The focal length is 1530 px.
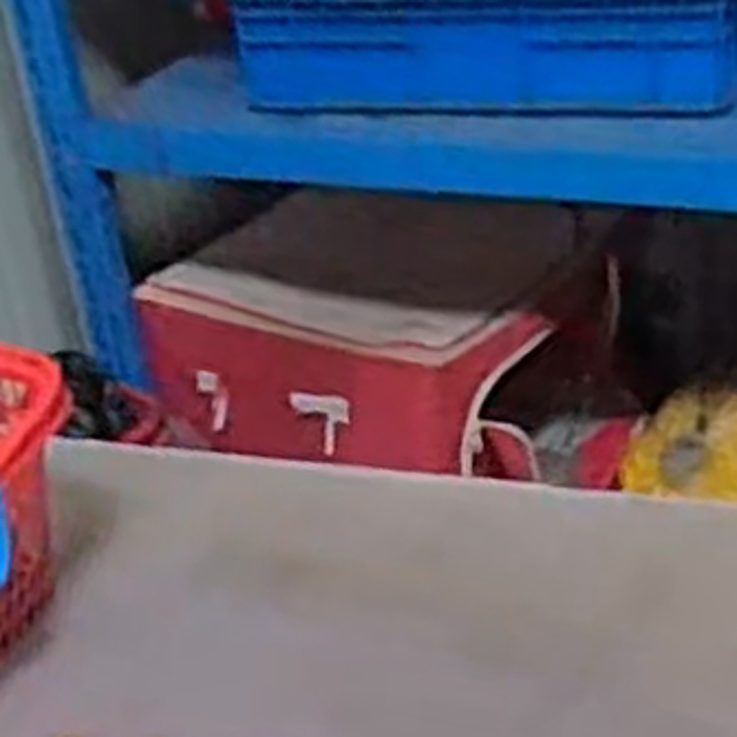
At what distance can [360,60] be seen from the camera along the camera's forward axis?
147.4cm

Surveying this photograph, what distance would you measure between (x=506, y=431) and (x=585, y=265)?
0.322 meters

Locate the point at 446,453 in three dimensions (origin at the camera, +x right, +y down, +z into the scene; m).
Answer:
(0.080, 0.087, 1.565)

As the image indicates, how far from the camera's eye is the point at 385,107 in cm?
148.3

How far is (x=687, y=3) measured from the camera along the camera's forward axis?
4.462ft

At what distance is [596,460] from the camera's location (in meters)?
1.816

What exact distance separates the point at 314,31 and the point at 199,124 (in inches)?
6.15

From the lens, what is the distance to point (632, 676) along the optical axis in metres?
0.651

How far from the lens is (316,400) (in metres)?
1.585

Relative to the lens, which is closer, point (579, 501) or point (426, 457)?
point (579, 501)

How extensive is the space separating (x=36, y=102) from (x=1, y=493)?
960mm

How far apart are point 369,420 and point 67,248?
37.4 cm

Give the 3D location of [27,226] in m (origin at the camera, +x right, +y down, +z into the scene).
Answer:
(-0.355, -0.149, 1.663)

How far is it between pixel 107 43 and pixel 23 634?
1.022 meters

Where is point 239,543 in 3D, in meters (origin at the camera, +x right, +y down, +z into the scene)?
(-0.064, 0.089, 0.785)

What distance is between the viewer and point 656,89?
1395mm

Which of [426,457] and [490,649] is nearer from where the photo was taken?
[490,649]

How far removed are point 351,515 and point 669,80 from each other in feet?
2.449

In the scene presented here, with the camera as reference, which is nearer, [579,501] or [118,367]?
[579,501]

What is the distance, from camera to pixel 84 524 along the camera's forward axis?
0.805m

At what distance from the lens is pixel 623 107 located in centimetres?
142.1
